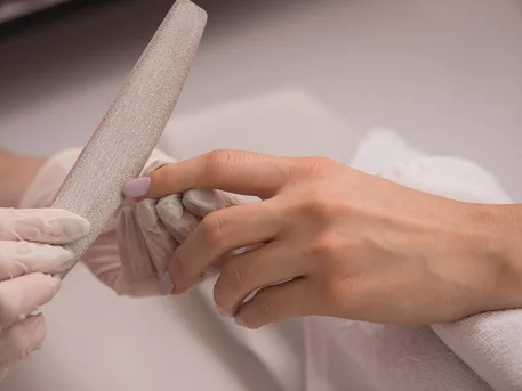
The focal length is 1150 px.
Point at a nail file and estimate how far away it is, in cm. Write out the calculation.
Pixel: (131, 124)
Edges: (61, 277), (195, 6)
Apparent span = sqrt((195 - 61)**2 + (277 - 6)**2) = 302 px
Actual span ~ 14.5 cm
Depth = focal length * actual span / apparent span = 1150 * 14.5 / 302 = 55.2 cm
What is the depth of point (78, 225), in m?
0.52
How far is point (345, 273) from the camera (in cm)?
54.0
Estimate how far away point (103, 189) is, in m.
0.54
